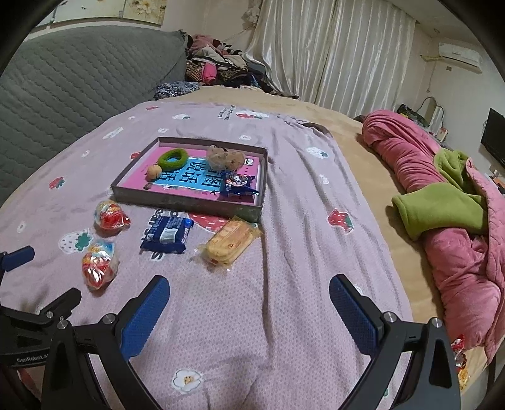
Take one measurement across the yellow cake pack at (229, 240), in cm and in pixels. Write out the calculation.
True span ≈ 4.5 cm
Edges: (219, 230), (241, 253)
Span in pixels = √((241 − 219)² + (253 − 230)²) = 32 px
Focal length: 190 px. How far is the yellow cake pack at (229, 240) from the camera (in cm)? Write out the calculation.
Depth = focal length × true span ÷ span in pixels = 190 × 4.5 ÷ 32 = 26.7 cm
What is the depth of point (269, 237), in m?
0.302
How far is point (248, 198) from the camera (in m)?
0.367
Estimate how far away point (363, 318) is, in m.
0.067
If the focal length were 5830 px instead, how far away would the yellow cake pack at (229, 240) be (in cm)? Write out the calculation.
Depth = focal length × true span ÷ span in pixels = 5830 × 4.5 ÷ 32 = 819.8 cm
